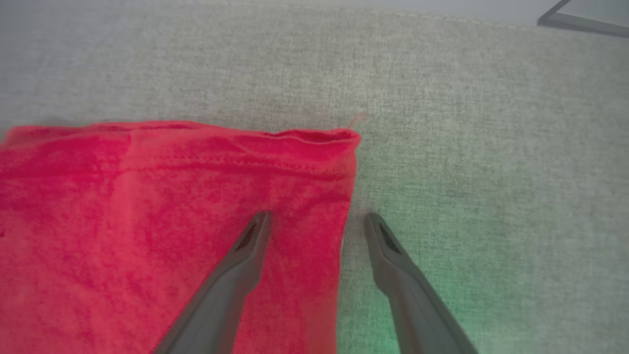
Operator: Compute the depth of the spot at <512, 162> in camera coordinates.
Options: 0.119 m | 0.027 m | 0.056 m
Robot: 0.119 m
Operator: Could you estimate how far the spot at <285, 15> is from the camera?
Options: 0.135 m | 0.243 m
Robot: 0.135 m
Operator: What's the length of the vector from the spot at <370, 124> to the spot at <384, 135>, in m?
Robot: 0.009 m
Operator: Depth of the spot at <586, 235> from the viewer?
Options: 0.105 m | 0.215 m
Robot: 0.105 m
